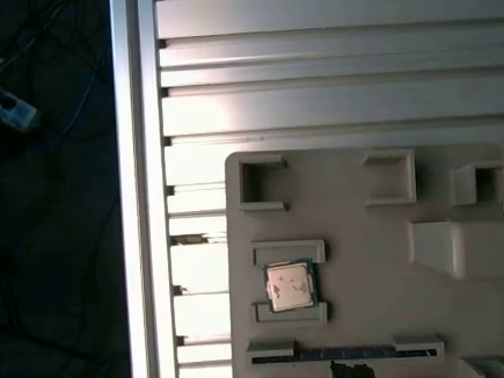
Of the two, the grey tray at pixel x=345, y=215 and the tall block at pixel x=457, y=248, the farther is the grey tray.
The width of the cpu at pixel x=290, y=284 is 36 millimetres.
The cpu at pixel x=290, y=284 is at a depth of 345 millimetres.
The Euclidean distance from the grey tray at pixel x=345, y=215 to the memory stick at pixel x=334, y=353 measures 106 millimetres.
